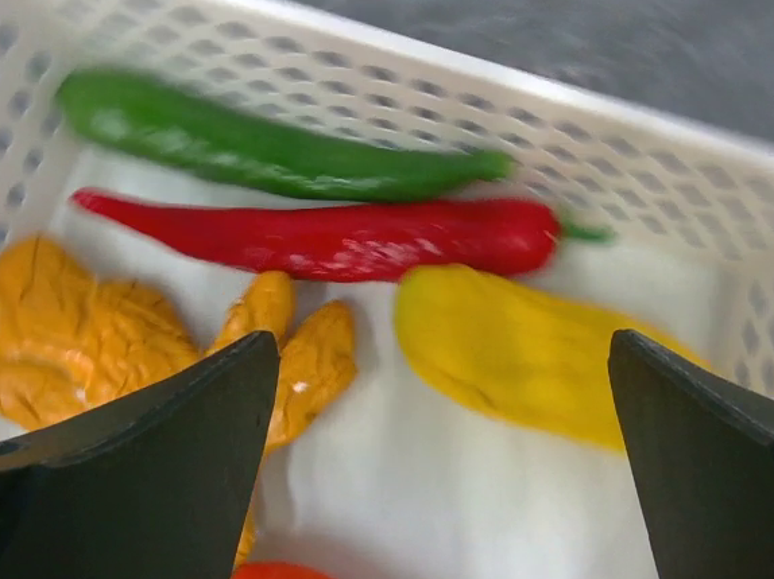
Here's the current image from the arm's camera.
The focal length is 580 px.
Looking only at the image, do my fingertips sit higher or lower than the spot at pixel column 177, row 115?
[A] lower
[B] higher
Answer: [A] lower
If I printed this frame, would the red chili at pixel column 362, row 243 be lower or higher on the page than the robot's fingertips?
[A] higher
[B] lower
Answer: [A] higher
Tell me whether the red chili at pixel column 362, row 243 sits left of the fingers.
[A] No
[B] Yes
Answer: [B] Yes
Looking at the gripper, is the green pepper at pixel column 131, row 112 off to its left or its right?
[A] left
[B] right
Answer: [A] left
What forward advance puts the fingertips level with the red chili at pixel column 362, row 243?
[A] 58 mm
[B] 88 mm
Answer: [A] 58 mm
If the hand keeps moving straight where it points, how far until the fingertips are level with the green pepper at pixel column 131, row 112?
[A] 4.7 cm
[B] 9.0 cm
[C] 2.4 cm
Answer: [B] 9.0 cm
